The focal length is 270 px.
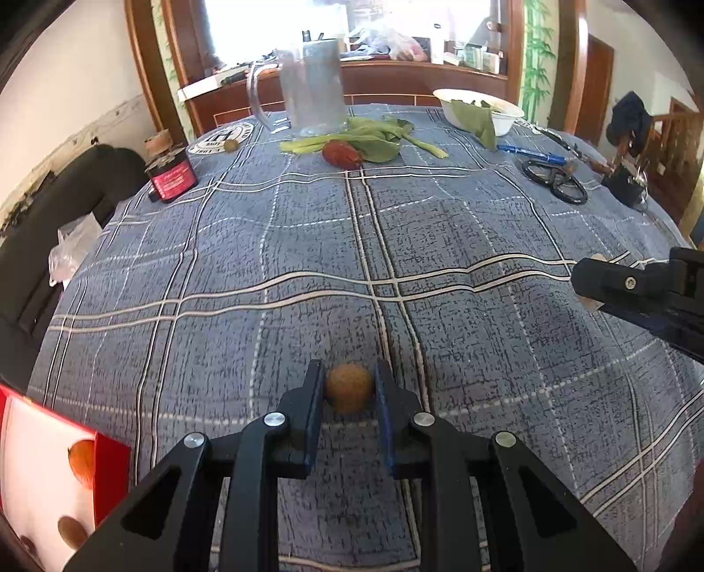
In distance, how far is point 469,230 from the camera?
0.18 m

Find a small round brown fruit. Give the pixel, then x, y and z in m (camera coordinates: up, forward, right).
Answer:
(349,393), at (-0.039, 0.107, 0.000)

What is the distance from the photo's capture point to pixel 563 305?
0.14 m

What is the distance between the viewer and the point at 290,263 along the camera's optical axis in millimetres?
178

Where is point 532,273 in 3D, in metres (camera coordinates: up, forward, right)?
(0.017, 0.152, 0.123)

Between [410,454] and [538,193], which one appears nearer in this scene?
[410,454]

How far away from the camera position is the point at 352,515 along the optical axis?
0.09 metres

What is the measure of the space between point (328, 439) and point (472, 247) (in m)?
0.15

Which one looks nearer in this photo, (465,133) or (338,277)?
(338,277)

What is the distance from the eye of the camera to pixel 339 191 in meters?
0.23

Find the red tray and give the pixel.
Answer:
(112, 458)

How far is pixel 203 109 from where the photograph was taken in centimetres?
79.4

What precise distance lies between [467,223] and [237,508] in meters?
0.20

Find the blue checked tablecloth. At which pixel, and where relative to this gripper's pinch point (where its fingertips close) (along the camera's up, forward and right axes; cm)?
(308,246), offset (7.1, 5.7, -2.8)

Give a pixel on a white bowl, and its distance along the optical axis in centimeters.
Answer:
(504, 125), 29.8 centimeters

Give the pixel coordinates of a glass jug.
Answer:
[315, 83]

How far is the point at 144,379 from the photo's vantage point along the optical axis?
13.2 cm

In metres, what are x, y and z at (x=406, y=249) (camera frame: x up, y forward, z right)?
(0.033, 0.179, 0.038)

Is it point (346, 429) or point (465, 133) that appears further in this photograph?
point (465, 133)

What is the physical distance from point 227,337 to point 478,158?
0.32 metres

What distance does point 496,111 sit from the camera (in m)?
0.32

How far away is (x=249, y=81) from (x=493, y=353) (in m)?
0.37

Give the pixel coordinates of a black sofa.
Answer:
(66, 206)
